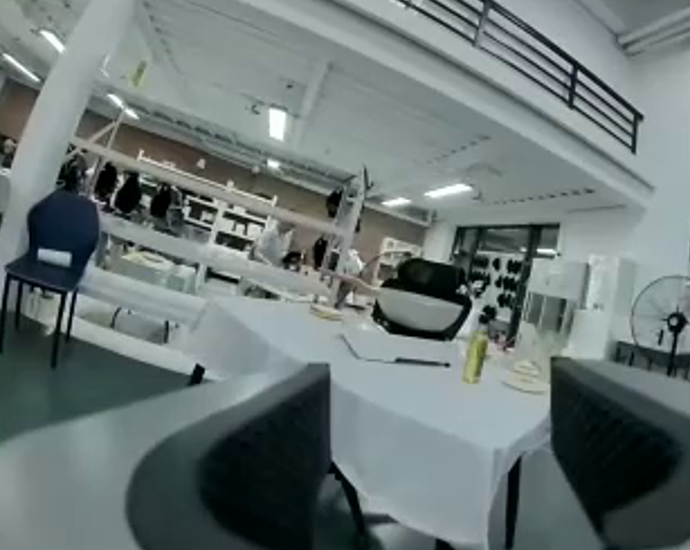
measured depth of the point at (223,19): 263 centimetres
measured depth of the point at (167,46): 347 centimetres
measured depth of the point at (371,12): 202 centimetres
measured depth of the point at (522,66): 273 centimetres
measured depth of the point at (403,232): 671 centimetres
measured depth of the point at (279,57): 306 centimetres
